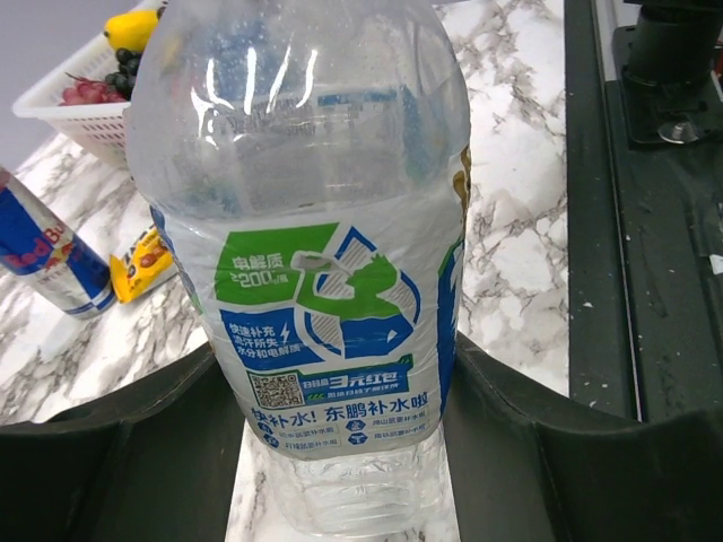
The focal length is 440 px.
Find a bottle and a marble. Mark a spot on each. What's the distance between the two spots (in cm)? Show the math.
Bottle: pixel (299, 164), depth ≈ 6.8 cm
Marble: pixel (61, 361), depth ≈ 36.4 cm
Difference across the image ≈ 25.8 cm
Depth difference = 36.4 − 6.8 = 29.6 cm
Distance = √(difference across the image² + depth difference²) = √(25.8² + 29.6²) = 39.3 cm
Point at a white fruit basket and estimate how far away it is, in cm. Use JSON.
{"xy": [94, 127], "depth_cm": 44.7}
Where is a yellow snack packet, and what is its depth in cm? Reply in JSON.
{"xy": [144, 268], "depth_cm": 37.9}
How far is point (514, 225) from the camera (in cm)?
34.3
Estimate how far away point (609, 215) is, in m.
0.338
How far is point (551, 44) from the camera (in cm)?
49.4
